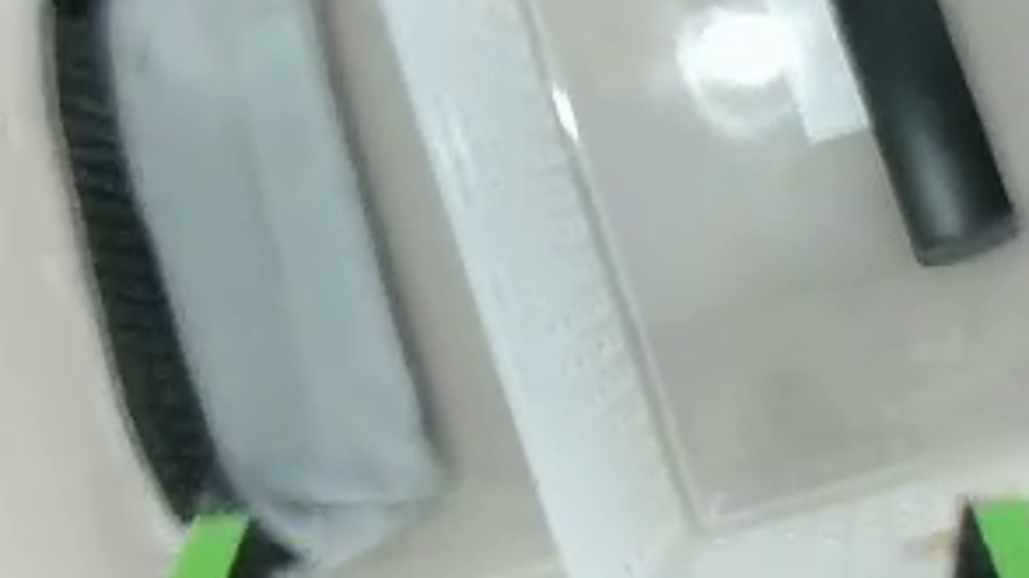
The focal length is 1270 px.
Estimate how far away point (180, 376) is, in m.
0.34
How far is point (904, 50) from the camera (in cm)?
33.9
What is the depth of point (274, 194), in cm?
41.0
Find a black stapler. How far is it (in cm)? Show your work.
Location: (904, 54)
Endpoints: (854, 78), (952, 42)
Span in pixels = √((952 − 854)² + (78 − 42)²) = 104 px
Physical span ≈ 2.9 cm
Distance = focal length × physical span ÷ span in pixels = 1270 × 2.9 ÷ 104 = 35.4 cm
